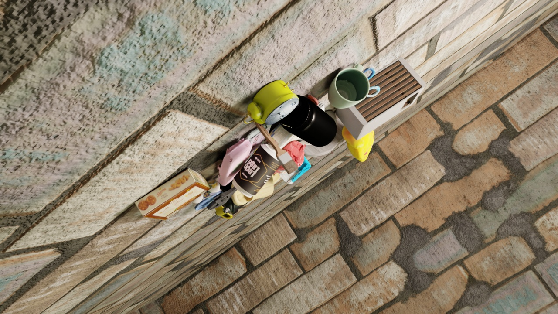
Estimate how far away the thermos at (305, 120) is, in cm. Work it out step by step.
Opposite edges: (291, 111), (332, 140)
True span parallel to the image plane ≈ 11.6 cm
Span in pixels = √((332 - 291)² + (140 - 111)²) = 50 px
Focal length ≈ 400 px
Depth = focal length · true span / span in pixels = 400 · 11.6 / 50 = 92.8 cm
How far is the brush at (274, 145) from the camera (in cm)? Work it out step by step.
Opposite edges: (256, 122), (292, 173)
True span parallel to the image plane ≈ 13.6 cm
Span in pixels = √((292 - 256)² + (173 - 122)²) = 62 px
Depth = focal length · true span / span in pixels = 400 · 13.6 / 62 = 87.7 cm
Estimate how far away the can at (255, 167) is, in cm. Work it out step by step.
Opposite edges: (273, 148), (237, 189)
True span parallel to the image plane ≈ 13.7 cm
Span in pixels = √((273 - 237)² + (189 - 148)²) = 55 px
Depth = focal length · true span / span in pixels = 400 · 13.7 / 55 = 99.6 cm
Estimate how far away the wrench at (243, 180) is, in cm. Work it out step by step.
Opposite edges: (267, 144), (209, 209)
True span parallel to the image plane ≈ 23.4 cm
Span in pixels = √((267 - 209)² + (209 - 144)²) = 87 px
Depth = focal length · true span / span in pixels = 400 · 23.4 / 87 = 107.6 cm
